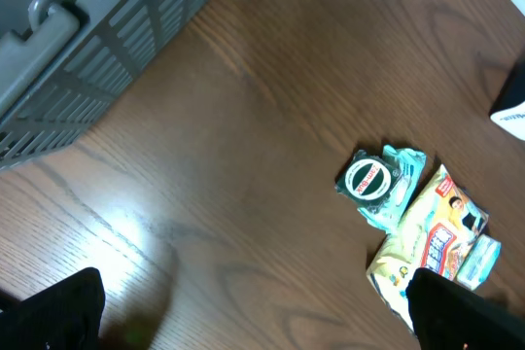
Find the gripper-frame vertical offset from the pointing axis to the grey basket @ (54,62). up: 5.7cm
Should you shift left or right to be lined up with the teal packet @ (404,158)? right
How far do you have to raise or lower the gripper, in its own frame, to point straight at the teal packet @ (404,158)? down: 9.3cm
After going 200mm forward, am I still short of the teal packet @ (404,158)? yes
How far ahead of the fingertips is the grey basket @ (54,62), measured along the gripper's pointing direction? approximately 6.5cm
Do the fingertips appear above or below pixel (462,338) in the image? above
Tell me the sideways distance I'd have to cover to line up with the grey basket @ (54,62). left: 8.0cm
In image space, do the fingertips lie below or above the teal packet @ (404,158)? below
